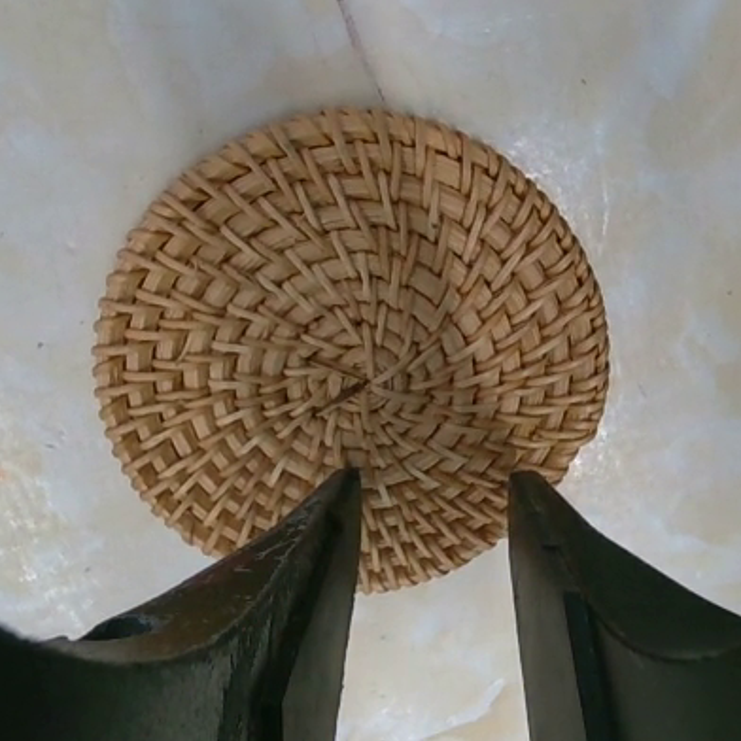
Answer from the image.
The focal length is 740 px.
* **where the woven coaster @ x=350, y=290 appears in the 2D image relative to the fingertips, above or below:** above
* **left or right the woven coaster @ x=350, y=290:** left
